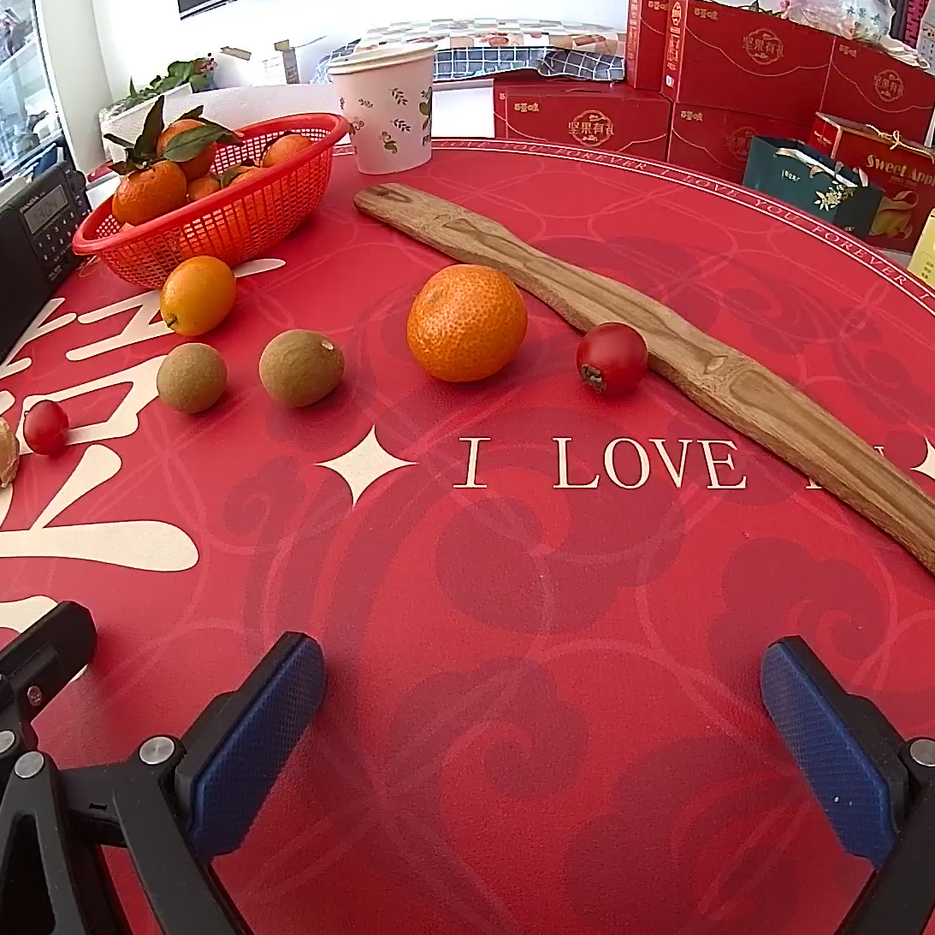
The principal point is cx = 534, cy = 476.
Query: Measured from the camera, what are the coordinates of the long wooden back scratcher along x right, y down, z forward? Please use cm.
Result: (8.3, -0.9, 13.7)
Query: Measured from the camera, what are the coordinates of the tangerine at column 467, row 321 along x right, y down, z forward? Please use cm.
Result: (-2.1, -4.6, 14.0)
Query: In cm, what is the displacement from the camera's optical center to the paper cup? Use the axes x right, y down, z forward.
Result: (-9.3, -23.5, 23.3)
